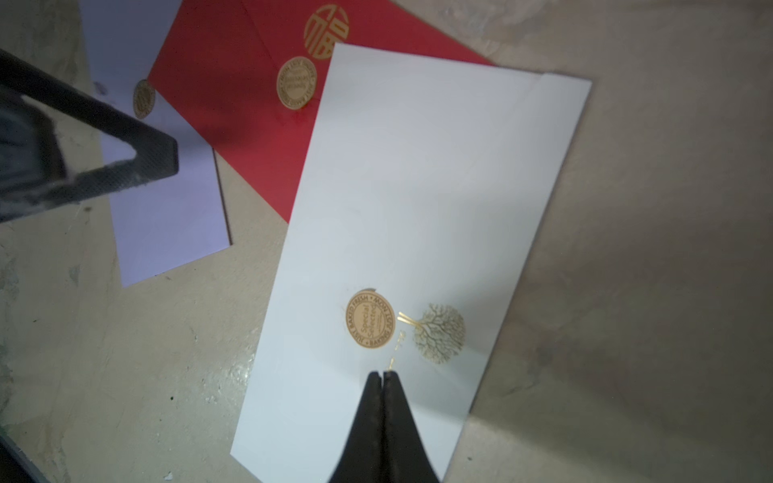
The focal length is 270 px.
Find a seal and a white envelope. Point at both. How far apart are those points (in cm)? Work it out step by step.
Seal: pixel (370, 320), depth ≈ 13.0 cm
White envelope: pixel (418, 188), depth ≈ 12.3 cm
Gap in the image plane ≈ 6.1 cm
Depth gap = 13.0 - 12.3 = 0.7 cm
Straight-line distance = √(gap in the image plane² + depth gap²) = √(6.1² + 0.7²) = 6.1 cm
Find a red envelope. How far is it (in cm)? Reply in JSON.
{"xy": [234, 104], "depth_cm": 16.1}
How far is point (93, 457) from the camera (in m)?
0.212
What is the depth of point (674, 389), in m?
0.092
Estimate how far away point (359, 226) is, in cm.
13.2
